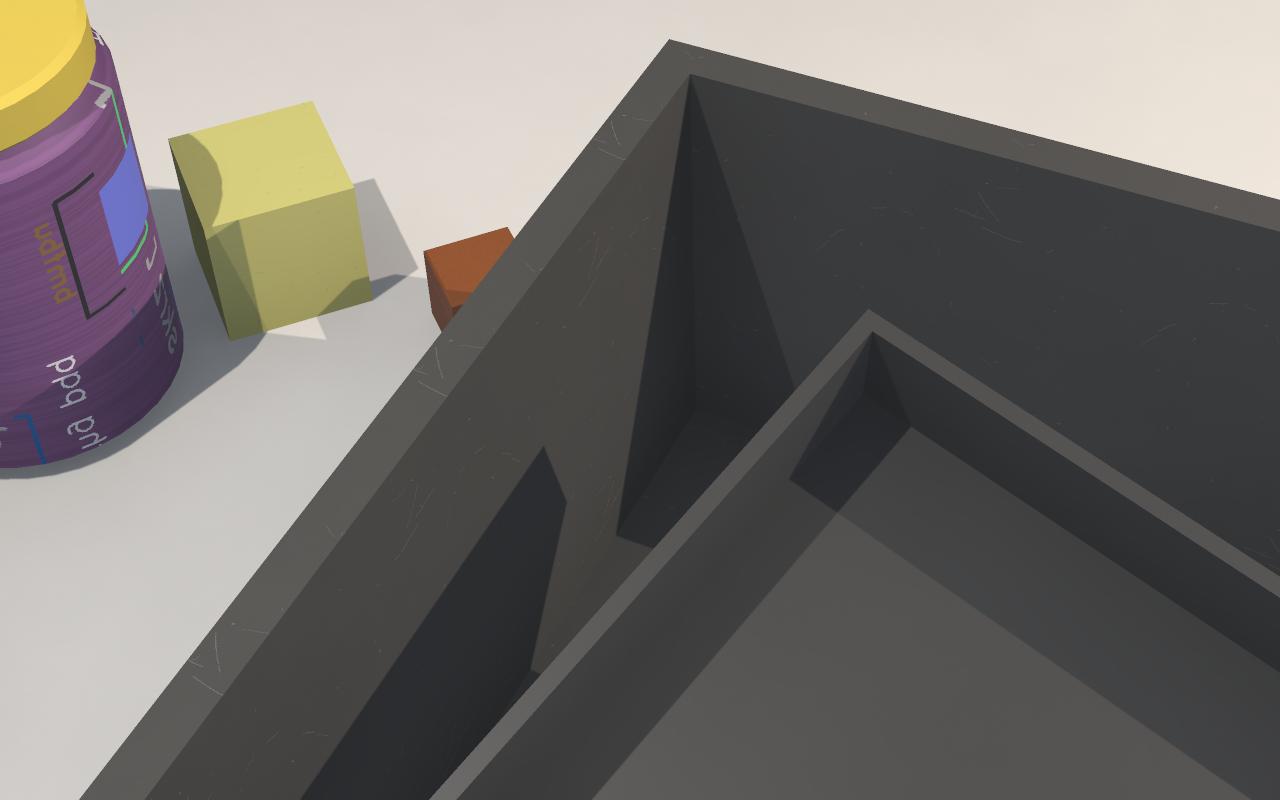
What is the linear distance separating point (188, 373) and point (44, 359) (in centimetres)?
6.2

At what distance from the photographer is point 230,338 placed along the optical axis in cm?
62.9

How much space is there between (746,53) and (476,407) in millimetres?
295

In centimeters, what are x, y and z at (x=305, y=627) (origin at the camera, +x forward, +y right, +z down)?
(41.4, -6.5, 4.4)

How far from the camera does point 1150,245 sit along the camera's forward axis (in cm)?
48.9

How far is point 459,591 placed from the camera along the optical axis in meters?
0.48

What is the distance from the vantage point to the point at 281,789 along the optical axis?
1.398 ft

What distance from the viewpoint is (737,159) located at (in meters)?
0.53

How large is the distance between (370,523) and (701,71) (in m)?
0.15

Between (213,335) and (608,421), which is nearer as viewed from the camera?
(608,421)

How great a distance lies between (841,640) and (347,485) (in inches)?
4.30

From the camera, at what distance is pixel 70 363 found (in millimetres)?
570

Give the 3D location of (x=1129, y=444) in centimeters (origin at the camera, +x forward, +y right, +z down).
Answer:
(53.4, 12.2, 1.1)

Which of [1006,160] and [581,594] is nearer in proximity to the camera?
[1006,160]

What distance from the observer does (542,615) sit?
535 mm

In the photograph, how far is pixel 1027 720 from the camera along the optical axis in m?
0.44

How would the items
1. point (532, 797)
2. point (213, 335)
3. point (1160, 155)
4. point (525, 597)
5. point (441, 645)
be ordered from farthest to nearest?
point (1160, 155)
point (213, 335)
point (525, 597)
point (441, 645)
point (532, 797)
